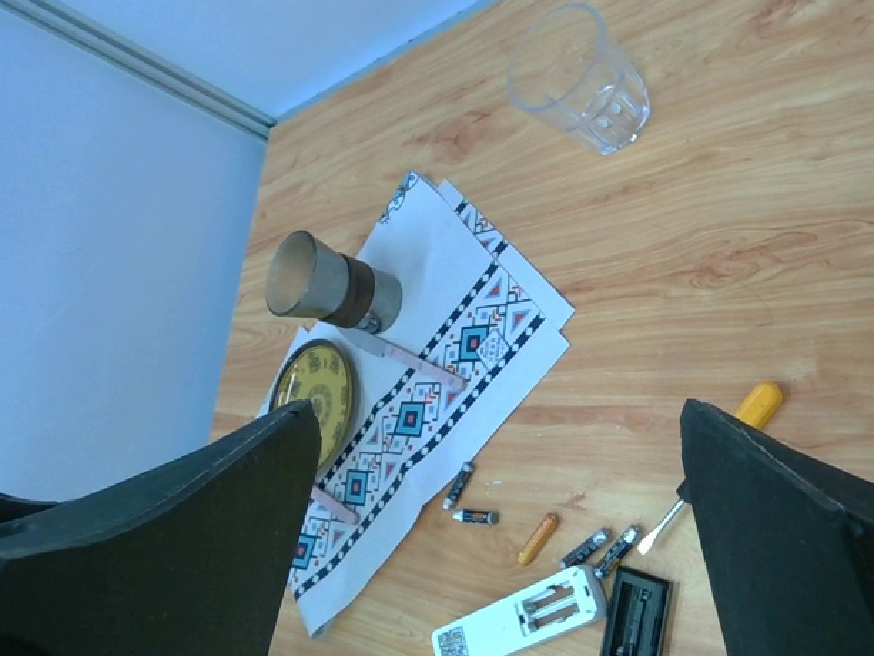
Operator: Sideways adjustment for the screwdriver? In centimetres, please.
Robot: right 16.1
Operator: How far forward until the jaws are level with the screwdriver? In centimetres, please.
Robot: 12.1
